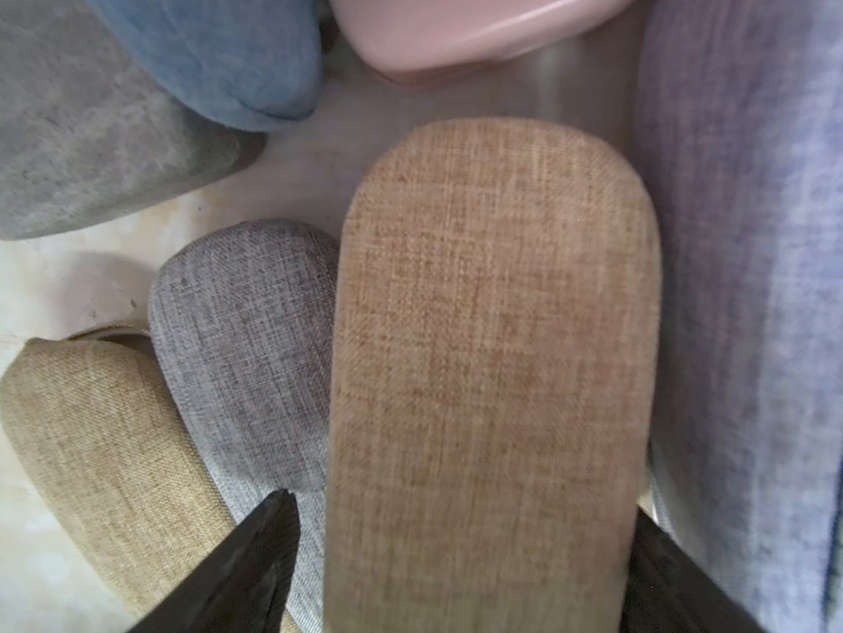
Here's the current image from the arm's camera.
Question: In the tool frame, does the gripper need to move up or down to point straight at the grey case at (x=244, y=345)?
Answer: In the gripper's frame, the vertical direction toward the grey case at (x=244, y=345) is up.

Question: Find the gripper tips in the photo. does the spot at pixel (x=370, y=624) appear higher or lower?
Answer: In the photo, the spot at pixel (x=370, y=624) appears lower than the gripper tips.

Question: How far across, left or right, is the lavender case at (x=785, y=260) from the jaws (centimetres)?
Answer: 4.9 cm to the right to line up with the lavender case at (x=785, y=260).

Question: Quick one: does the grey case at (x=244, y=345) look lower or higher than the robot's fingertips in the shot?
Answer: In the shot, the grey case at (x=244, y=345) appears higher than the robot's fingertips.

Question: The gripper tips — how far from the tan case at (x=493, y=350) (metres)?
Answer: Around 0.051 m to the tan case at (x=493, y=350).

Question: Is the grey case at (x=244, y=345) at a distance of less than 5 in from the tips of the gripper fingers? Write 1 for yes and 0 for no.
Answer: 1

